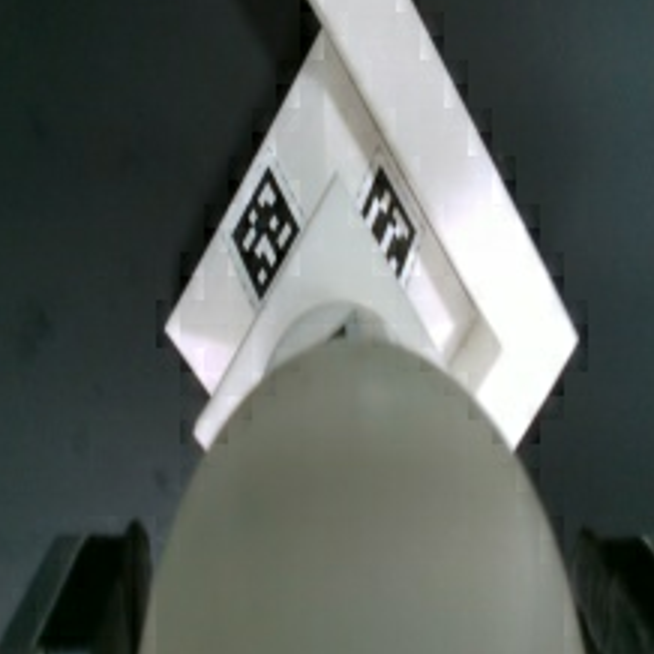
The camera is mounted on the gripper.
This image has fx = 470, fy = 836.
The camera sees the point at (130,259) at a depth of 18.4 cm.
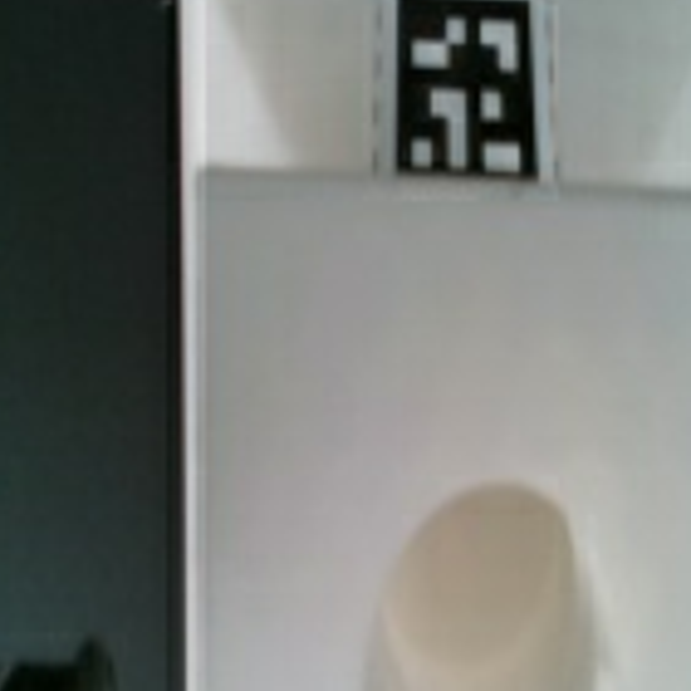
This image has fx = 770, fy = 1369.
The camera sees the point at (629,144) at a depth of 12.7 cm.
